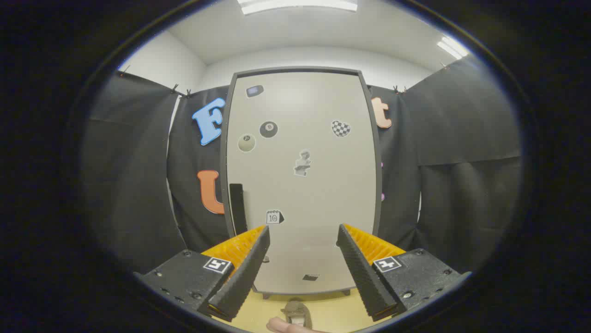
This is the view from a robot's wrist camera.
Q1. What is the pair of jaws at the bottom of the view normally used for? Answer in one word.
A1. Gripping

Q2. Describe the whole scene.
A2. A tall pale panel with a dark frame stands in the middle, dotted with several stickers and fitted with a dark upright bar on its left side. Black curtains hang on both sides, with large colourful letters on them. Two dark gripper fingers with yellow-orange parts reach in from the bottom.

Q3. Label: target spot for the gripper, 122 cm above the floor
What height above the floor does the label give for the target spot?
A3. 122 cm

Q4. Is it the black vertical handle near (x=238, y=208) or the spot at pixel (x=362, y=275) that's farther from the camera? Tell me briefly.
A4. The black vertical handle near (x=238, y=208).

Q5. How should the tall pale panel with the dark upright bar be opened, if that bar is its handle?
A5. Grip the bar and pull gently.

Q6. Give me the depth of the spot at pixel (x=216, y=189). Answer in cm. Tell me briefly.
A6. The spot at pixel (x=216, y=189) sits about 77.9 cm away.

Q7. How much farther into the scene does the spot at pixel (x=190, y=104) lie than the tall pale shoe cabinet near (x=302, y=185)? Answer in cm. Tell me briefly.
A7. Around 51.5 cm deeper.

